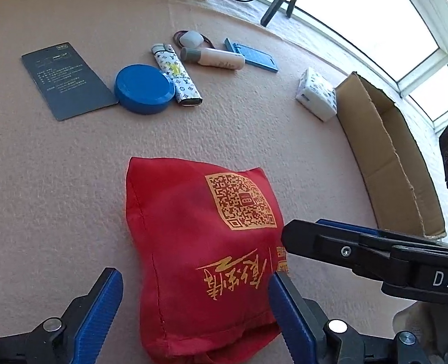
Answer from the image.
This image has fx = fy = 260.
Need the closer of the red cloth bag at (207,265) and the blue round tin at (144,89) to the camera. Tell me briefly.
Answer:
the red cloth bag
Need the closer of the dark card at (67,82) and point (373,264) to the camera. Tell me briefly.
Answer:
point (373,264)
Need the closer of the white tube at (215,59) and the tissue pack at (317,94) to the camera. Tell me briefly.
Answer:
the white tube
Need the closer of the blue holder at (251,55) and the patterned lighter at (177,77) to the camera. Tell me briefly.
Answer:
the patterned lighter
Need the closer of point (169,291) and point (311,25) to the camera. Tell me briefly.
Answer:
point (169,291)
Need the closer of point (42,308) and point (144,109) to the camera. Tell me briefly.
Answer:
point (42,308)
Say whether point (395,128) sits closer to the lens than point (364,38) does.
Answer:
yes
Estimate, in the real 3D scene, the distance from point (373,264) to the red cloth bag at (207,265). Tell me briefly.
Answer:
Looks like 7.6 cm.
